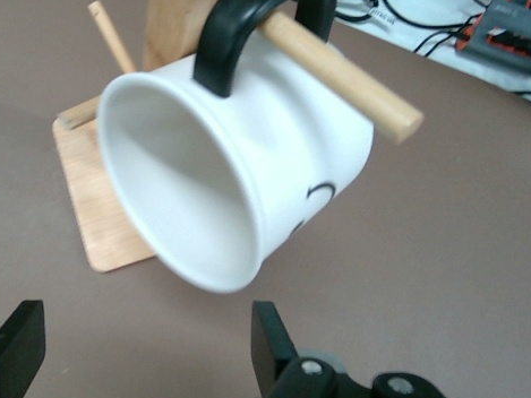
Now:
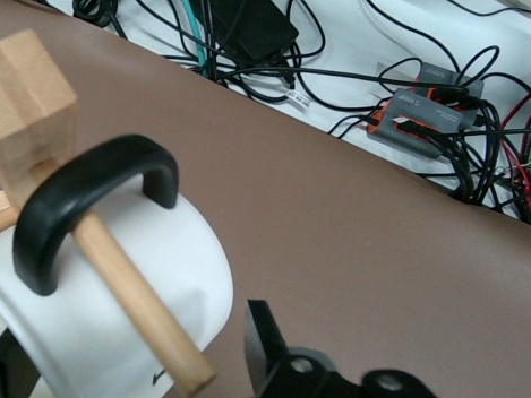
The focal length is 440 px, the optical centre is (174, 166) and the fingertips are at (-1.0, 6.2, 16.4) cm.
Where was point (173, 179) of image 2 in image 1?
[331, 5]
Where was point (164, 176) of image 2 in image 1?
[324, 1]
